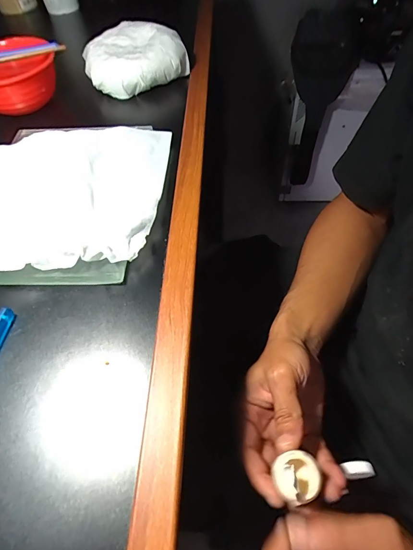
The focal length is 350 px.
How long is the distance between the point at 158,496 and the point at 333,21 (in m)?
1.153

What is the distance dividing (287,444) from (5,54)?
0.487 metres

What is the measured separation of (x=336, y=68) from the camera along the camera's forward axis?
0.938 metres

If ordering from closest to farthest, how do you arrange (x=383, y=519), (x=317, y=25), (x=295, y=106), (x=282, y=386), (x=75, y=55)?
(x=383, y=519) → (x=282, y=386) → (x=75, y=55) → (x=317, y=25) → (x=295, y=106)

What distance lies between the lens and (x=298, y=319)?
36.8 centimetres

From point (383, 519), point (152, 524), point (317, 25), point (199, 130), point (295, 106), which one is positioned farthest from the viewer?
point (295, 106)

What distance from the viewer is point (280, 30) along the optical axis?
101.4 cm

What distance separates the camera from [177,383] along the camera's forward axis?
0.729 ft

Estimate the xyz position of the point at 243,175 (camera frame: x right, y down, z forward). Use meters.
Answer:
(0.128, -0.344, 1.203)

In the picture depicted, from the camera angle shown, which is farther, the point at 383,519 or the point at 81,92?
the point at 81,92

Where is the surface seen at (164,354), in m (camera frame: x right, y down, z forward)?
(-0.028, 0.053, 0.233)

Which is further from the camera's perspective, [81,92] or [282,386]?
[81,92]

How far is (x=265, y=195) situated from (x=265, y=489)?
3.823 feet

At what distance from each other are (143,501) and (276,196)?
126.9cm

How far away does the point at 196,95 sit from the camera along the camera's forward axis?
41.4cm

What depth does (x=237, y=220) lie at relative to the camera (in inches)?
51.08

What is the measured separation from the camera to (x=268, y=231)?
54.58 inches

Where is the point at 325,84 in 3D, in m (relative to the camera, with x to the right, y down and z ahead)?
(0.323, -0.518, 0.948)

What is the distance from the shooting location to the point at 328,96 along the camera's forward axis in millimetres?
953

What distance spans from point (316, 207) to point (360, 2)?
0.688 metres

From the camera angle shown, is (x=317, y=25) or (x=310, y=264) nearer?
(x=310, y=264)

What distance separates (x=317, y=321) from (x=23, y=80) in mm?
406

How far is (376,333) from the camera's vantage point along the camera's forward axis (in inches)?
14.63
